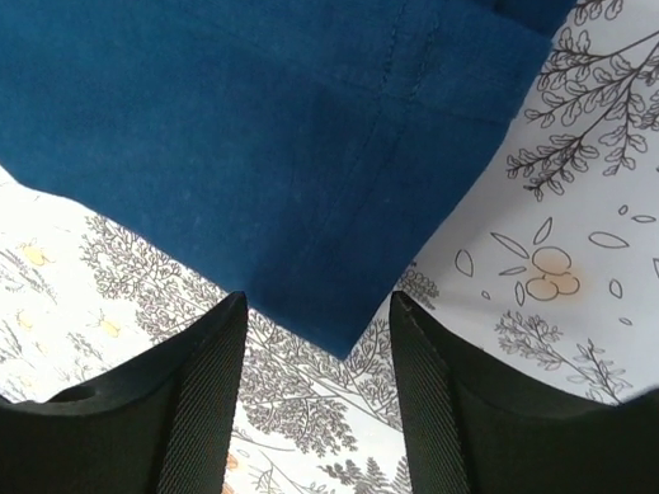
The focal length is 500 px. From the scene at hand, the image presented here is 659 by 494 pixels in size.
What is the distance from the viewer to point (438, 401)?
8.7 cm

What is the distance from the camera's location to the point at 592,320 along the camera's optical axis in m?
0.137

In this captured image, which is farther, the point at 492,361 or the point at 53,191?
the point at 53,191

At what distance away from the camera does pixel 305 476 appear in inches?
9.61

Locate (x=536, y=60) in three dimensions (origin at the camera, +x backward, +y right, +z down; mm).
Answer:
(-104, 43, -39)

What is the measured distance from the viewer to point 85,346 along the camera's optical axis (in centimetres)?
25.5

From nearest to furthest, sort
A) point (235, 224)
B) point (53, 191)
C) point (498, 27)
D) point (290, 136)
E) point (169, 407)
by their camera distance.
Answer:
point (169, 407)
point (498, 27)
point (290, 136)
point (235, 224)
point (53, 191)

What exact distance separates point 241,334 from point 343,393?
0.073 metres

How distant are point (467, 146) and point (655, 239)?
0.050 metres

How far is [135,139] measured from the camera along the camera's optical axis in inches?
5.97

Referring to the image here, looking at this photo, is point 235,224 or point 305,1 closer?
point 305,1

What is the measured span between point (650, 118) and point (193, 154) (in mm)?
116

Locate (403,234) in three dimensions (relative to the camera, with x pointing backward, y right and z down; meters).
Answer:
(-0.137, 0.020, -0.004)

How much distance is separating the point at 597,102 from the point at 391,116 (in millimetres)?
45

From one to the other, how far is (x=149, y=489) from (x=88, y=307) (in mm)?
188

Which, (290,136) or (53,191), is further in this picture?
(53,191)

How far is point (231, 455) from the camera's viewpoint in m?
0.260

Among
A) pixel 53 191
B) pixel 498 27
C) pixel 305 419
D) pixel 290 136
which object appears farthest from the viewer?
pixel 305 419

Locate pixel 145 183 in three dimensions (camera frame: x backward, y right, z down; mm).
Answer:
(-161, -60, -21)

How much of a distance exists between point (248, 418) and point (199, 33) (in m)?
0.173

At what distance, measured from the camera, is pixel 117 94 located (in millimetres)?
146

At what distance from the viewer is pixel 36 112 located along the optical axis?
16.2 centimetres

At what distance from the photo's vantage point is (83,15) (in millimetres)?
137
